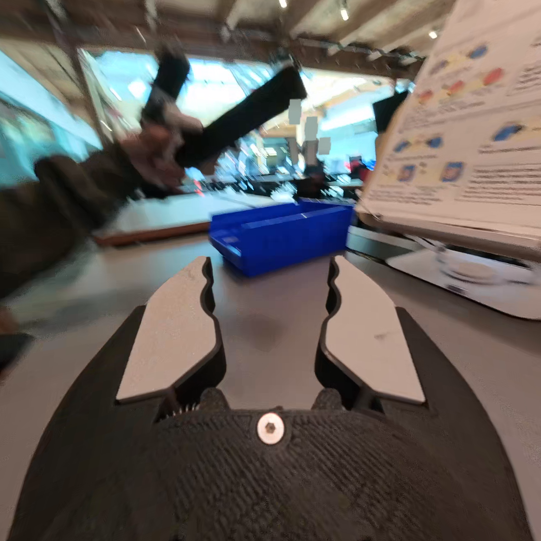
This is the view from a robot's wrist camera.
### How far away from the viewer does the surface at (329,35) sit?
474.3 centimetres.

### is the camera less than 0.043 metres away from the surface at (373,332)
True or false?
False.

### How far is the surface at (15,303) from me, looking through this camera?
42.0 centimetres.

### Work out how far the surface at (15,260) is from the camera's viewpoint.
27.9 centimetres.

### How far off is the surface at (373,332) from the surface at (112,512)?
7.6 centimetres.

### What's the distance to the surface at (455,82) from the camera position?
33.3 centimetres.

